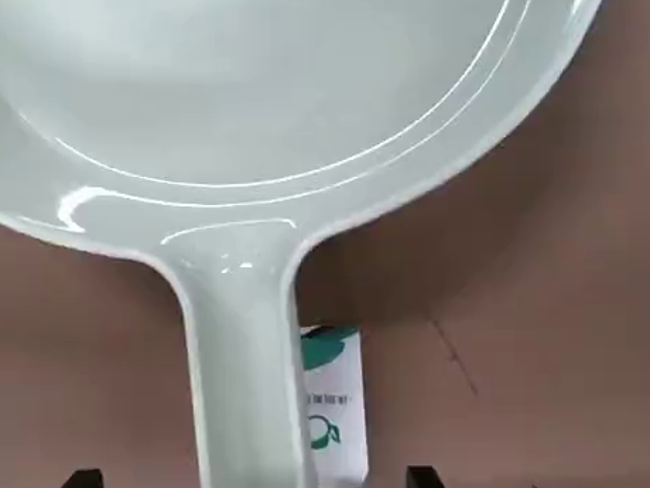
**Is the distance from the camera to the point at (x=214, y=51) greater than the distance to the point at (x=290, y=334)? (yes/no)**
Yes.

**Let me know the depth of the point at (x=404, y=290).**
20.7 centimetres.

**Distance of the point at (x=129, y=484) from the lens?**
22.5 centimetres.

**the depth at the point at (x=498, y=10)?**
18.3 centimetres.

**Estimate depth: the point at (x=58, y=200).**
16.8 centimetres.

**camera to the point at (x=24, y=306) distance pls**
21.4 centimetres.

